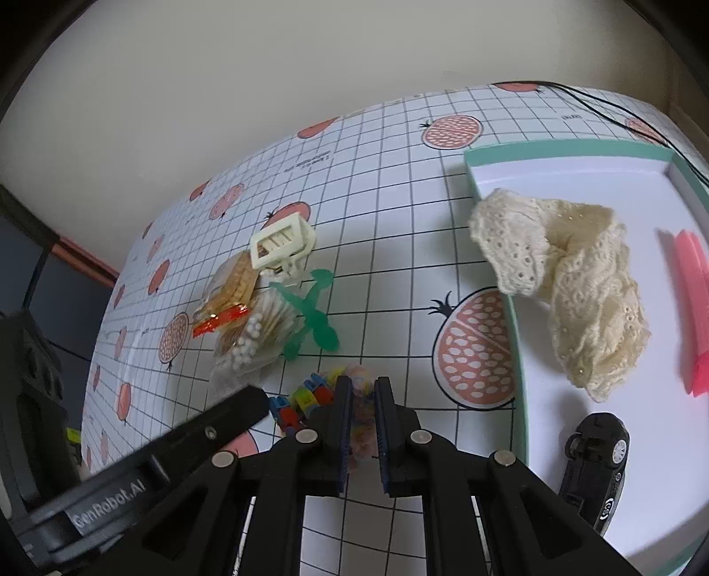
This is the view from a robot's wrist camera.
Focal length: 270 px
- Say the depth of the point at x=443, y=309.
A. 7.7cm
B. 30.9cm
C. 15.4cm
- C
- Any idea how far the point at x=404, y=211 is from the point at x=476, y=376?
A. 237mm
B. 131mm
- B
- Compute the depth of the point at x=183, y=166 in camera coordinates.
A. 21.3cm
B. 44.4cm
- B
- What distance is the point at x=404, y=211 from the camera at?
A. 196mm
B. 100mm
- A
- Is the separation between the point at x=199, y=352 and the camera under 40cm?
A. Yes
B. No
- A
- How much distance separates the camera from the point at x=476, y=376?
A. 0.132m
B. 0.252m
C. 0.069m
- A
